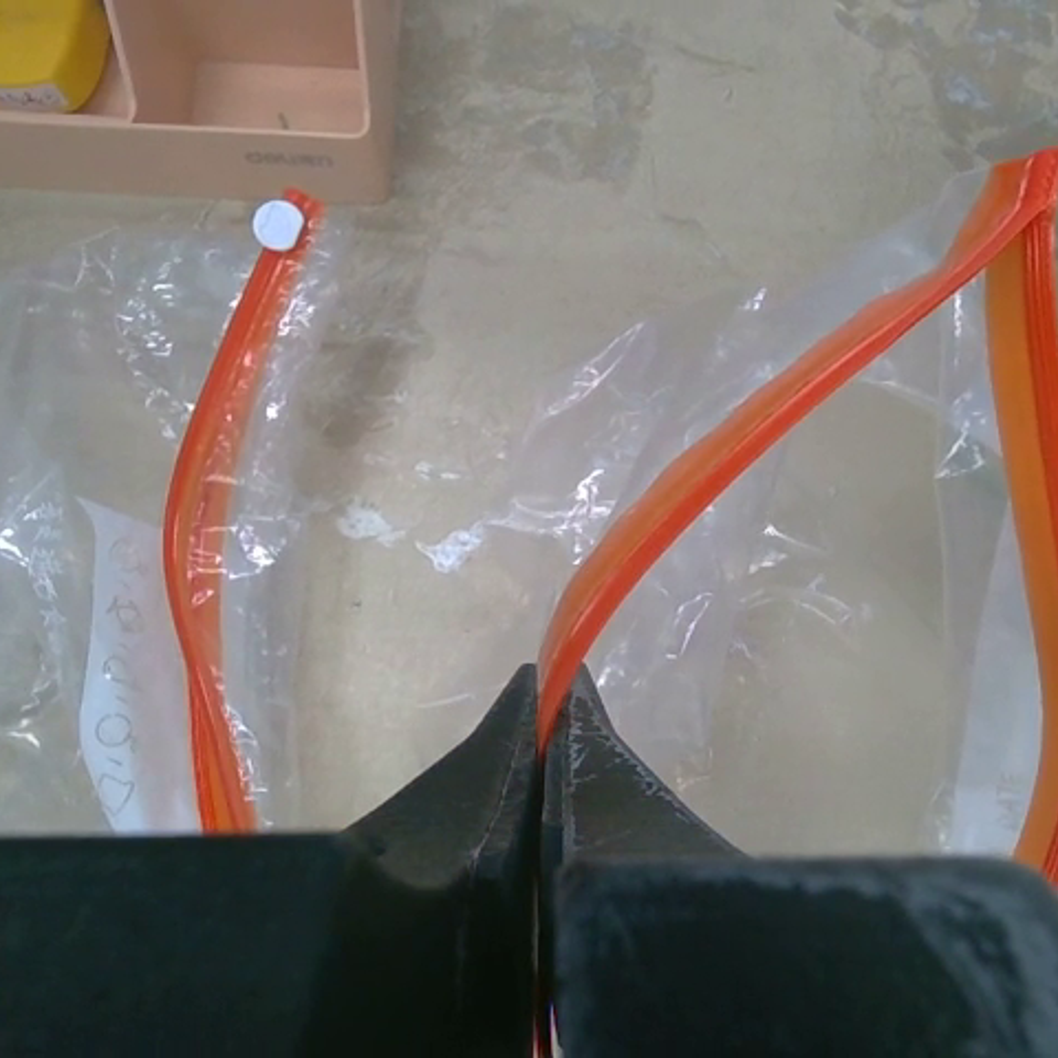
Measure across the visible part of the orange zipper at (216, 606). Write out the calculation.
True size ≈ 15.9 cm
Edges: (196, 792), (253, 266)
Apparent size = √((253 - 196)² + (792 - 266)²) = 529 px
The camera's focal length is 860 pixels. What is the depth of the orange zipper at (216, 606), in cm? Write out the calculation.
Depth = focal length · true size / apparent size = 860 · 15.9 / 529 = 25.8 cm
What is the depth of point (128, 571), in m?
0.249
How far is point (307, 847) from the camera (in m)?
0.035
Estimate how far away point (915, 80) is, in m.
0.372
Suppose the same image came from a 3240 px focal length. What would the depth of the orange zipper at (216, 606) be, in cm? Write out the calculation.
Depth = focal length · true size / apparent size = 3240 · 15.9 / 529 = 97.4 cm
